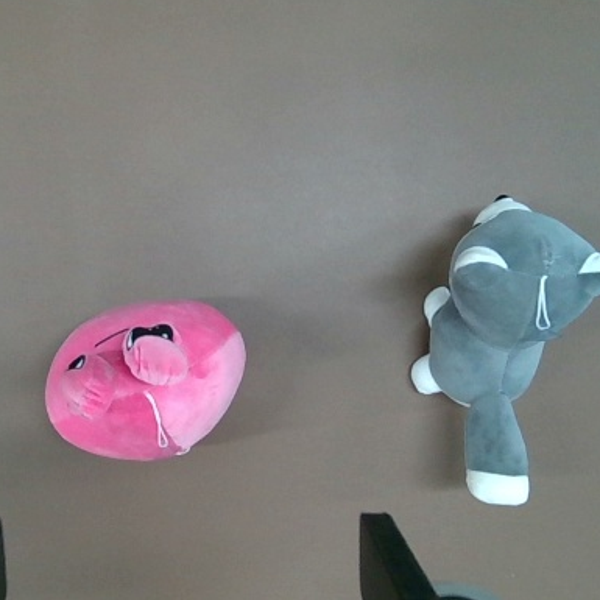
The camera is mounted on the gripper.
Would the pink toy seen at (x=147, y=374) make it through a 11 cm-wide passage? (yes/no)
=> No.
